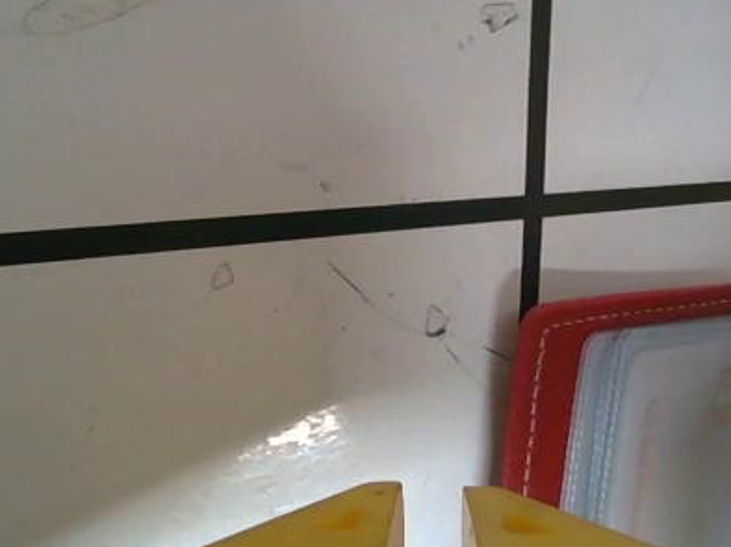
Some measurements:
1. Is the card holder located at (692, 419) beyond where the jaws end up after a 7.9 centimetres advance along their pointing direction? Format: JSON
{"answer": false}
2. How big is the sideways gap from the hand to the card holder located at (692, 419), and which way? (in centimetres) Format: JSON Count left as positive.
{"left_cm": -4.9}
